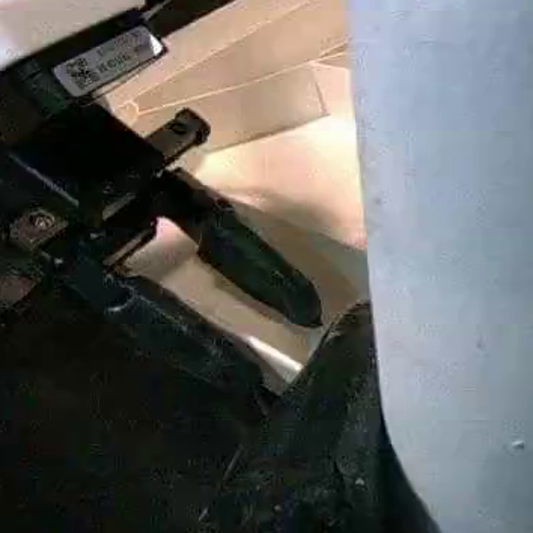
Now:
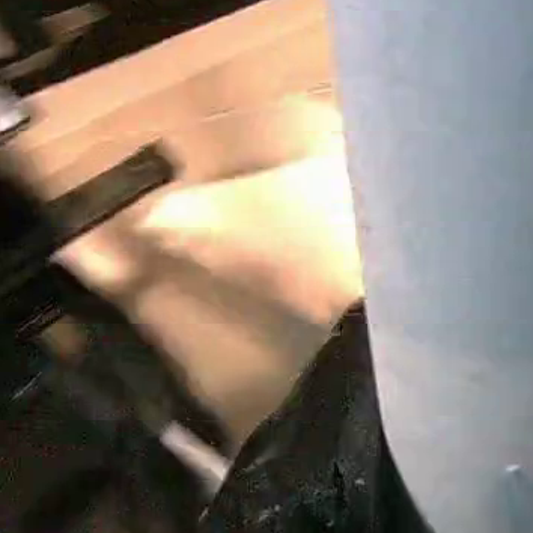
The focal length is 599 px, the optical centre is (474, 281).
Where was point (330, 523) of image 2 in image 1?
on the gripper
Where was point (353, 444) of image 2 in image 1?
on the gripper
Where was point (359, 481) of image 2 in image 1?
on the gripper
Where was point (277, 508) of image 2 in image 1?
on the gripper
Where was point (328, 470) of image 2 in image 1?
on the gripper
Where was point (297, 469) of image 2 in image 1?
on the gripper
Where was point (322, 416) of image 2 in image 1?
on the gripper
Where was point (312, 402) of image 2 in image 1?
on the gripper
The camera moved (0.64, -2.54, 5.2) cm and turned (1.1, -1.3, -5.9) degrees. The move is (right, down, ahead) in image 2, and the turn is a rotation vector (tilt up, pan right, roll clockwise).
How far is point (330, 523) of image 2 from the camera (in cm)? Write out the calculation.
Match in image 1: it moves with the camera, so can't triangulate
Depth ≈ 6.2 cm
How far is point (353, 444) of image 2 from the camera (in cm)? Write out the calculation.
Match in image 1: it moves with the camera, so can't triangulate
Depth ≈ 6.7 cm
